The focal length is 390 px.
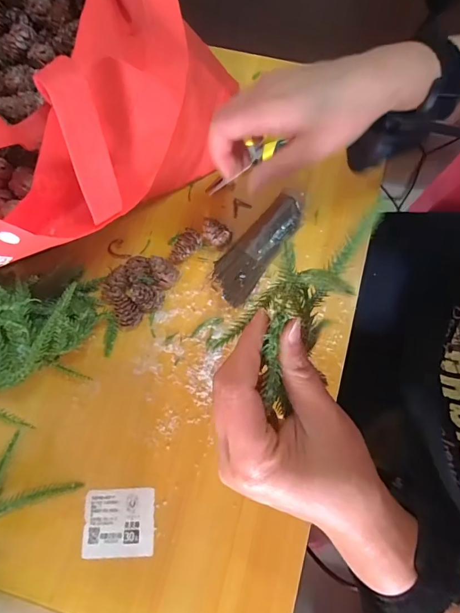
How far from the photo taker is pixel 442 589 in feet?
0.687

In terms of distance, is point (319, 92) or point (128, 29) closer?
point (319, 92)

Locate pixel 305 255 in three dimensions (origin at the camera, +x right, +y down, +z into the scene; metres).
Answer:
(0.076, -0.054, 0.378)

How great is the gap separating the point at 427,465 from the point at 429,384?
0.084m

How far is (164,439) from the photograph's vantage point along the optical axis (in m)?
0.367

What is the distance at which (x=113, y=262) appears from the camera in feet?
1.320

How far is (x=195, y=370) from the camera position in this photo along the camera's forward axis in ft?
1.222

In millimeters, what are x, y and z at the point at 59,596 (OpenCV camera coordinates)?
(-133, 225, 362)

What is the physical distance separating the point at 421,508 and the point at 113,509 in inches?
11.12

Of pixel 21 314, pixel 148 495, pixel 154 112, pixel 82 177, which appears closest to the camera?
pixel 82 177

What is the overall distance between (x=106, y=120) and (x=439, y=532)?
1.500 feet

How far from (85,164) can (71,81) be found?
4.9 centimetres

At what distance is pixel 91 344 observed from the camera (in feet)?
1.274

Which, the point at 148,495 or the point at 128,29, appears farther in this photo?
the point at 148,495

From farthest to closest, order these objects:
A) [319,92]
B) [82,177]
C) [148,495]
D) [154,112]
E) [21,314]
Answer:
[148,495]
[21,314]
[154,112]
[82,177]
[319,92]

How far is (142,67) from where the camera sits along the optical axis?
26.4 centimetres

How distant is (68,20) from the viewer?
346 mm

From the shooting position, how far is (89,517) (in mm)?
366

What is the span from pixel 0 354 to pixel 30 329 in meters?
0.030

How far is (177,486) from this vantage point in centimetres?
36.1

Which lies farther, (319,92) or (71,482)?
(71,482)

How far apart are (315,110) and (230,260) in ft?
0.550

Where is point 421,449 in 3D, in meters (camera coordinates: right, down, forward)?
(0.196, 0.140, 0.406)
